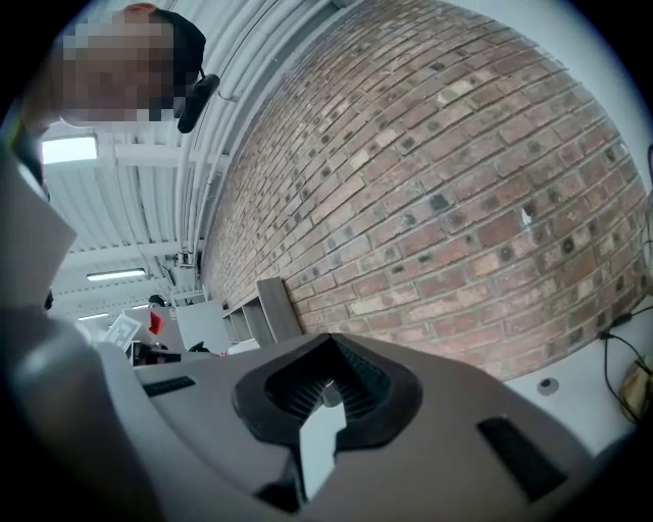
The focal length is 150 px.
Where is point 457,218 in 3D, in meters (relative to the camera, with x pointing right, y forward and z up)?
(0.290, 0.289, 0.093)

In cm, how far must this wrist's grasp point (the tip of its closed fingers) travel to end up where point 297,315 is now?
64.1

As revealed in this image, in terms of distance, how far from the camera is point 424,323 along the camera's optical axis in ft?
1.172

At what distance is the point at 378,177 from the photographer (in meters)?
0.396

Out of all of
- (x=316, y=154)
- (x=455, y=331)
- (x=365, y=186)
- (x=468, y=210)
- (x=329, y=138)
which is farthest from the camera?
(x=316, y=154)

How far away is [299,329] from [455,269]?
64.3 centimetres

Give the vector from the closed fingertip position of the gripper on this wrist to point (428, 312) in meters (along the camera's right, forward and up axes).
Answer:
(0.260, 0.245, -0.085)

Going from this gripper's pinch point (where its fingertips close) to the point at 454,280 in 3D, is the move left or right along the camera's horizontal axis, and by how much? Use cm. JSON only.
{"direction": "right", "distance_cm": 30.1}

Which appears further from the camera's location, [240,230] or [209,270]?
[209,270]

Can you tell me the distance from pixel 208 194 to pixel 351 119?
162.6cm

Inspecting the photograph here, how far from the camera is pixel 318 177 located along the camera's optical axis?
52.7 cm

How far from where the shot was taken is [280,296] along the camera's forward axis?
672mm

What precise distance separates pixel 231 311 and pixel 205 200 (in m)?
1.256

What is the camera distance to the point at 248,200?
91.2 cm

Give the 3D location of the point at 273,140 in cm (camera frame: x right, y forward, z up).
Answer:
(-30.4, 69.0, 64.6)

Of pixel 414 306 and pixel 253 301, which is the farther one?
pixel 253 301

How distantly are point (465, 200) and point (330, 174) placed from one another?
1.349 ft

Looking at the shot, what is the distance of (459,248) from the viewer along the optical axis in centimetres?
29.4

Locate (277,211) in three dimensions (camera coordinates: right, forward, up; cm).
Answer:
(-25.8, 71.2, 23.2)

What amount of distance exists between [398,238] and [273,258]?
0.606m

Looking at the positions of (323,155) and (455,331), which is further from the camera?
(323,155)

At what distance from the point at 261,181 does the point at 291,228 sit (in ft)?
1.331

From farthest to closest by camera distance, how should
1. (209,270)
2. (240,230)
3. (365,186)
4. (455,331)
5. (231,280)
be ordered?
(209,270)
(231,280)
(240,230)
(365,186)
(455,331)

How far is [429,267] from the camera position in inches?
13.50

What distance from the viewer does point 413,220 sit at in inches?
13.92

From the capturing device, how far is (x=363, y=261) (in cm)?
45.5

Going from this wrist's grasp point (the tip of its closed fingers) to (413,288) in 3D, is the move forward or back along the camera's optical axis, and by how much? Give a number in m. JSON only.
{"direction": "forward", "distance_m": 0.265}
